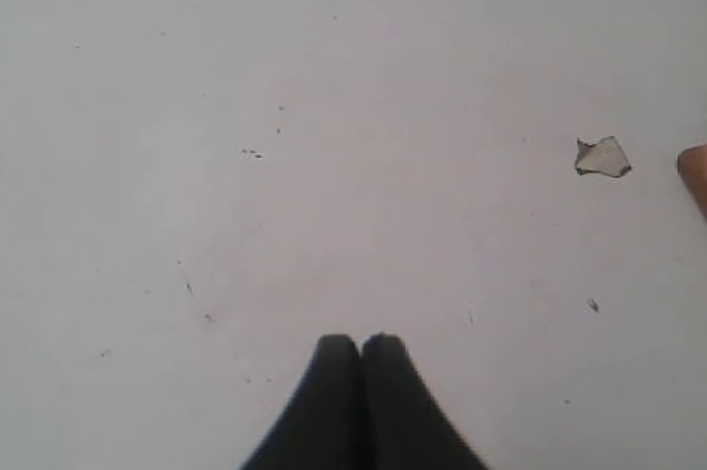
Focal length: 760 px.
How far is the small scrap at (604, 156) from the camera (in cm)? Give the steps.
True span ≈ 1.7 cm
Edge pixels: (576, 156), (625, 156)
Span in the image = 625 - 576 = 49 px
Distance from the camera = focal length * true span / span in the image = 760 * 1.7 / 49 = 26.4 cm
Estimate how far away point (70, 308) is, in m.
0.251
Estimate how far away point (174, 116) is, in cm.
31.2
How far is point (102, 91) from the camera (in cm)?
32.7
